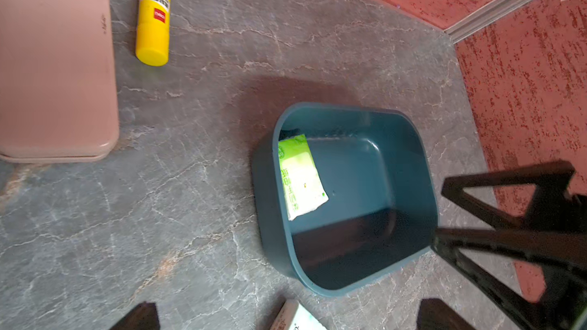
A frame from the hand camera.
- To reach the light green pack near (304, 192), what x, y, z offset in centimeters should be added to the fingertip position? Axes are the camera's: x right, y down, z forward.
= (1.6, -1.9, 18.0)
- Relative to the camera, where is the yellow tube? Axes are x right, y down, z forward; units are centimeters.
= (-11.5, -9.1, 23.1)
